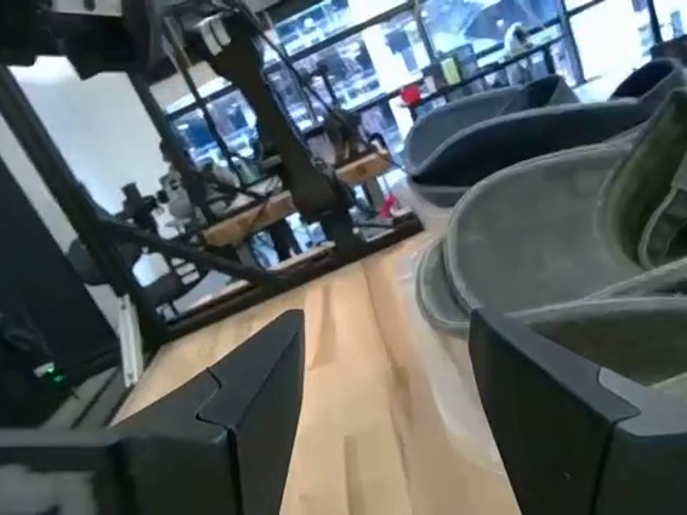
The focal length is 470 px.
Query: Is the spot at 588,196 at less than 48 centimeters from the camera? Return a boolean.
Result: True
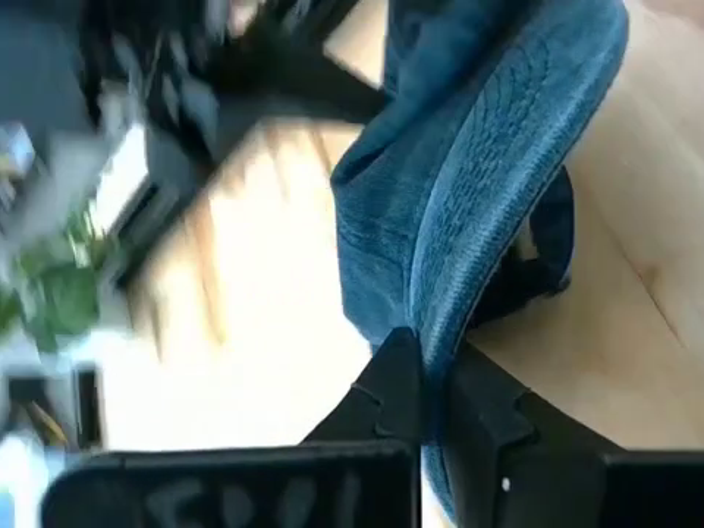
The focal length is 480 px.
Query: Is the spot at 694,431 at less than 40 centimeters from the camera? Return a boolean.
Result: True
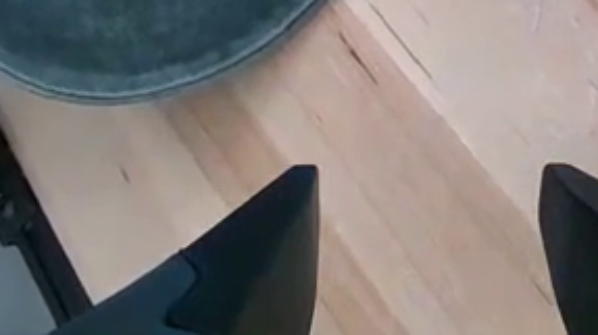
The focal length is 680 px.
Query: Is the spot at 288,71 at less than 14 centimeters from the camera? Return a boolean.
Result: False
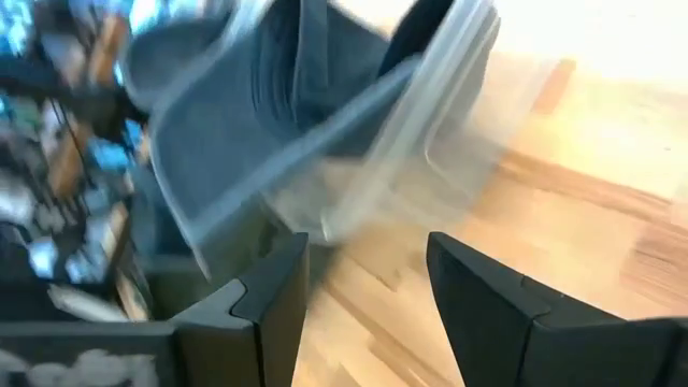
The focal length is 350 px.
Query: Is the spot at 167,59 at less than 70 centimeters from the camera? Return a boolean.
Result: True
